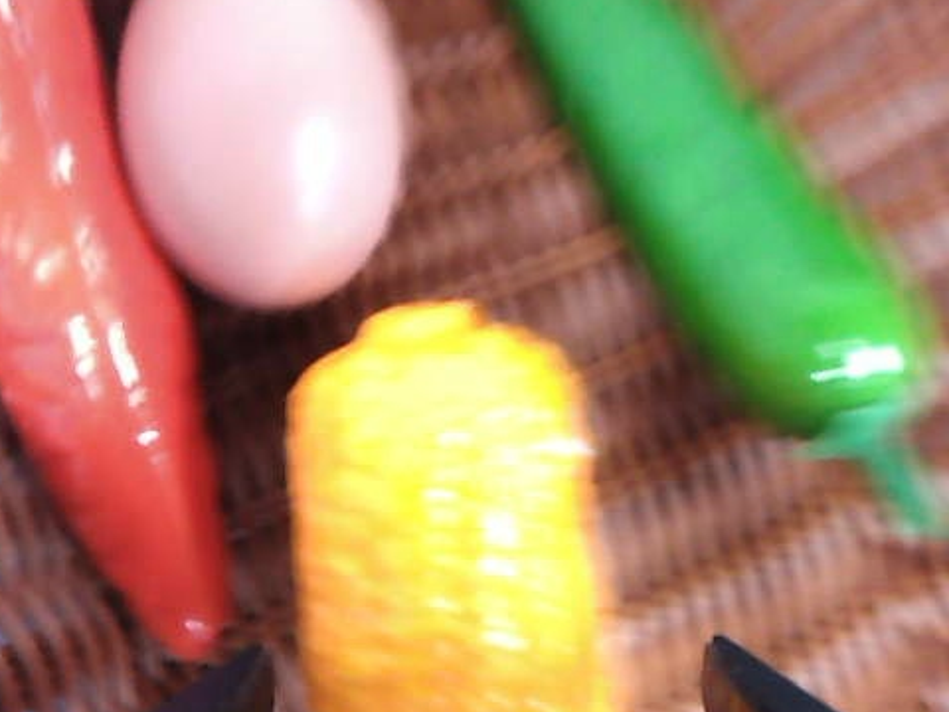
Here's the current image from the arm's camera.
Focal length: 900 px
Going by the photo, to move the red-orange carrot at 64,271 to where the orange-yellow bumpy corn at 459,629 is, would you go right or left?
Answer:
Right
Estimate from the photo: is the green pod at 734,234 within 5.4 centimetres of the gripper's fingertips in a straight line?
Answer:
No
To be placed on the orange-yellow bumpy corn at 459,629, does the red-orange carrot at 64,271 have to go down or up in the frame?
Answer:
Down
Moving 1 centimetre along the pointing direction, do the gripper's fingertips undershoot the red-orange carrot at 64,271?
Answer:
Yes
